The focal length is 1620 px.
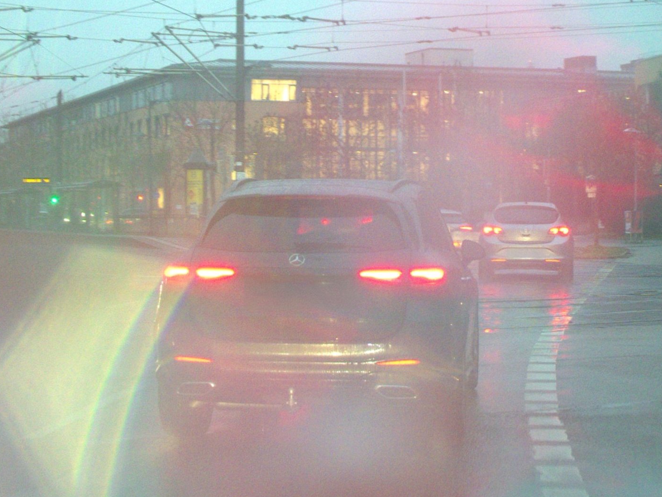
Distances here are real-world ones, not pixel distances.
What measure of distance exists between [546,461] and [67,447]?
262 cm

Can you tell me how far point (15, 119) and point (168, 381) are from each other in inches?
1474

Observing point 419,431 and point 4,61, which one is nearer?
point 419,431

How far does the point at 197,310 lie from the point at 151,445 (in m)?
0.77

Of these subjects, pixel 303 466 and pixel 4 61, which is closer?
pixel 303 466

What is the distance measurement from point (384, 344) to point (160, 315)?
1.25 m

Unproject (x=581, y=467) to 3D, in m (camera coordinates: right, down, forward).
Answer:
(1.39, 1.21, 9.03)

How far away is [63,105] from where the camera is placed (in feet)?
149

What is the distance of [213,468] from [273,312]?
899 millimetres

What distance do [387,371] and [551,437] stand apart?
1.72m

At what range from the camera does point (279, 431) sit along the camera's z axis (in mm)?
8829

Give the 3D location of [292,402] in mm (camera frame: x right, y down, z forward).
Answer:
(-209, 825, 8761)

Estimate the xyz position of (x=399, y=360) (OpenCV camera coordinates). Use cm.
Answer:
(37, 59, 861)

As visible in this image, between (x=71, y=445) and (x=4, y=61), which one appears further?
(x=4, y=61)

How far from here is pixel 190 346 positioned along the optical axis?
888 cm

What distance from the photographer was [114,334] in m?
8.86

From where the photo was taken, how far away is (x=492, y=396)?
8.71 meters

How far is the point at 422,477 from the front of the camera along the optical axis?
869cm

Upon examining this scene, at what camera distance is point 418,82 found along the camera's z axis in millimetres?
8844

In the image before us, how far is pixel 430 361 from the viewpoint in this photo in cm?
878

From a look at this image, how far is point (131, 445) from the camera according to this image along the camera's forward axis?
29.0 ft
